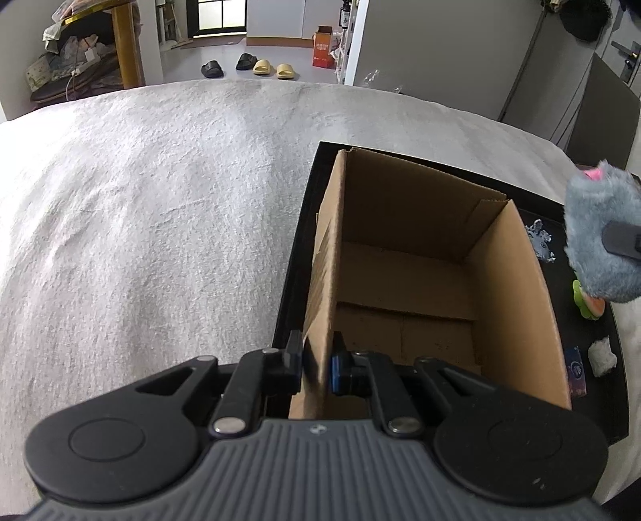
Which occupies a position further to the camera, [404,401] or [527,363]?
[527,363]

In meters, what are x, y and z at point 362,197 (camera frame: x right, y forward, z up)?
(0.034, 0.212, 0.050)

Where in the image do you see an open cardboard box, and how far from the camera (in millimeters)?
(405, 280), 233 millimeters

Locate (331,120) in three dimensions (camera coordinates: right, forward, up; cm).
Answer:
(2.4, 42.8, 22.8)

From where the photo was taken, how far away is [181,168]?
328mm

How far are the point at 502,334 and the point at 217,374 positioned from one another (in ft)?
0.63

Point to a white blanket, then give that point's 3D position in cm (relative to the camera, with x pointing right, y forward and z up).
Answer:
[160,209], at (-17.0, 28.6, 6.2)

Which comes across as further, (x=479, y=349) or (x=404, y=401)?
(x=479, y=349)

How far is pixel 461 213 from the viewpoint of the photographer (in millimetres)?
210

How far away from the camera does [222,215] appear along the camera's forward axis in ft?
0.93

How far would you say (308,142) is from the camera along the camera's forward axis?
0.38 metres

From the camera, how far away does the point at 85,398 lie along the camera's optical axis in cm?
16.7

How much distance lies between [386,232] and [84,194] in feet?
1.23

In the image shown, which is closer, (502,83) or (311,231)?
(311,231)

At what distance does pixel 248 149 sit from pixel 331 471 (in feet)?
1.23

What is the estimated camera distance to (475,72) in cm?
112.3

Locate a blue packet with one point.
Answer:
(575,370)

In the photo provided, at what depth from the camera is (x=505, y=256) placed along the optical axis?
7.46 inches

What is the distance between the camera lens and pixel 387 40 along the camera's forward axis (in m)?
1.05

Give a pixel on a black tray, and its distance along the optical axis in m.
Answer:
(298, 256), 0.236 m

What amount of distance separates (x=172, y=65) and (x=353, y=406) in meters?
2.45
